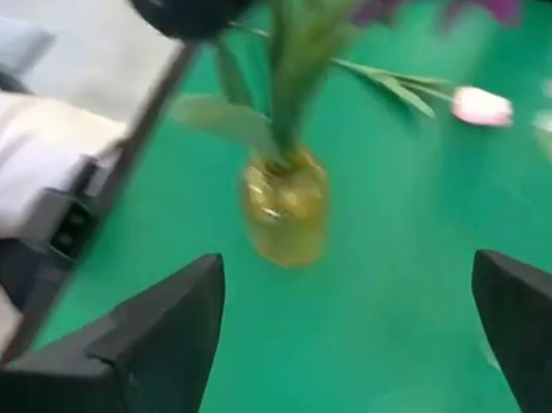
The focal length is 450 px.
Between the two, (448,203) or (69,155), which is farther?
(69,155)

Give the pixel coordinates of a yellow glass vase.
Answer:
(285, 209)

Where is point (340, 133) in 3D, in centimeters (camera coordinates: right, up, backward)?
(6.6, 7.5, -44.7)

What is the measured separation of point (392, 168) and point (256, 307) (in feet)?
0.60

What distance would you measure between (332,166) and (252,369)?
0.20m

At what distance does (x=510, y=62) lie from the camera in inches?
18.51

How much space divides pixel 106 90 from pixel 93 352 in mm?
1593

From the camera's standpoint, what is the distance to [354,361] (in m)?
0.35

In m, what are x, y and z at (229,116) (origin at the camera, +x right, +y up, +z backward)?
(-0.020, 0.038, -0.190)

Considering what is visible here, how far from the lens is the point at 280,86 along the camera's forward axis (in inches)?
8.29

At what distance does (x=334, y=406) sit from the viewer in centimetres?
33.2

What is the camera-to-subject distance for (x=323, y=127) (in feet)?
1.48

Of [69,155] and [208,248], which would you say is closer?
[208,248]

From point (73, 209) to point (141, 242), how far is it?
69 mm

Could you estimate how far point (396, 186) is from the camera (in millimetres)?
416

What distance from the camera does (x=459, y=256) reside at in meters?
0.38

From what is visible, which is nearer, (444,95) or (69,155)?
(444,95)

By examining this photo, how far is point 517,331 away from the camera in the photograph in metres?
0.09
